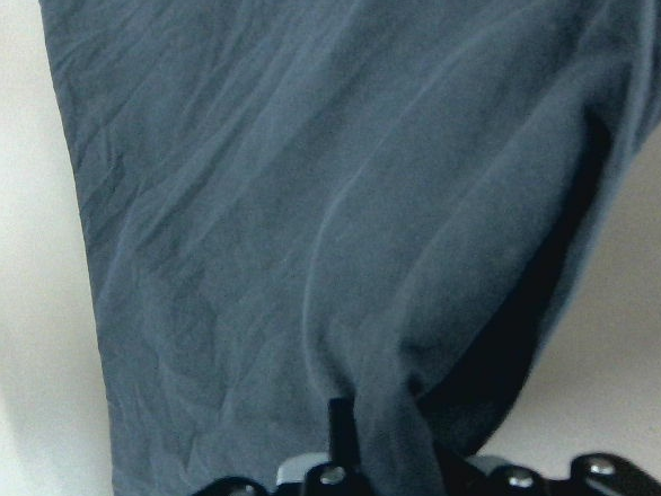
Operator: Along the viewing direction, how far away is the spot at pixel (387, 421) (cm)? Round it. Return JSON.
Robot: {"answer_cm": 13}
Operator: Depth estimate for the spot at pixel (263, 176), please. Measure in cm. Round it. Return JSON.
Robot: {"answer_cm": 24}
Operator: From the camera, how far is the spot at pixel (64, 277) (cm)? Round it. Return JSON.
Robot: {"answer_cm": 35}
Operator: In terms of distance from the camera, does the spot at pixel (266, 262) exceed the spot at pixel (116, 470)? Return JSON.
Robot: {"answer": false}
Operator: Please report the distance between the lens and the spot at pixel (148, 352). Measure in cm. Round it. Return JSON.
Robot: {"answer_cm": 28}
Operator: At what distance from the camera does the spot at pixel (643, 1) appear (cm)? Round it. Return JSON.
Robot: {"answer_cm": 15}
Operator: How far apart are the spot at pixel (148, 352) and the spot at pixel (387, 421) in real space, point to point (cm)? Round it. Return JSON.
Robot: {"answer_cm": 19}
